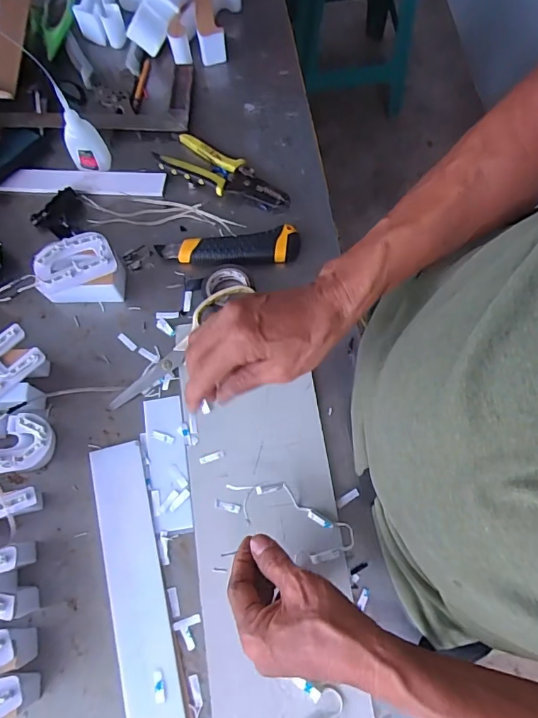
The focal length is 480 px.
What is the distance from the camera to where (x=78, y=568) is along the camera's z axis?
455 millimetres

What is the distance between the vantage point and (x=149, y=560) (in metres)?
0.451

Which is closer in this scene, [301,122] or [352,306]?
[352,306]

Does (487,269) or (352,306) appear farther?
(352,306)

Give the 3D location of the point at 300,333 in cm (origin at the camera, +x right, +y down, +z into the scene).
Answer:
(2.3, -1.8, 34.9)

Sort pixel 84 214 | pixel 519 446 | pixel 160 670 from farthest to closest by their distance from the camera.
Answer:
1. pixel 84 214
2. pixel 160 670
3. pixel 519 446

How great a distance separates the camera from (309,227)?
56.4 centimetres

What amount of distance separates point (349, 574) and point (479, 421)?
0.258m

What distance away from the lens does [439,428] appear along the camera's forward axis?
0.273 meters

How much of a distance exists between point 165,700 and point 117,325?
0.364 m

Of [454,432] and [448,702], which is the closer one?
[454,432]

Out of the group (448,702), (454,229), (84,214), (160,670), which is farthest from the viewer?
(84,214)

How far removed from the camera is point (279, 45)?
0.665 metres

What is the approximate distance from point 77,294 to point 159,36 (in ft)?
1.198

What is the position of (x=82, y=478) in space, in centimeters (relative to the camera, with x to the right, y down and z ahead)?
(-18.9, 12.1, 48.3)

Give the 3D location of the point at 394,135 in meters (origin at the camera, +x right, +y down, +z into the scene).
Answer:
(0.406, -0.722, 1.537)

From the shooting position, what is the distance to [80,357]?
0.523 m

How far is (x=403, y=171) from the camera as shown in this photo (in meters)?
1.520

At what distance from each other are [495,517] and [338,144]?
59.50 inches

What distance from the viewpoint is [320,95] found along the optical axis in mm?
1426

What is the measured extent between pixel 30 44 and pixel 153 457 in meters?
0.581

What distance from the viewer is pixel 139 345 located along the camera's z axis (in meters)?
0.521

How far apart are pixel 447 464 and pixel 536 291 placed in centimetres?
10.6
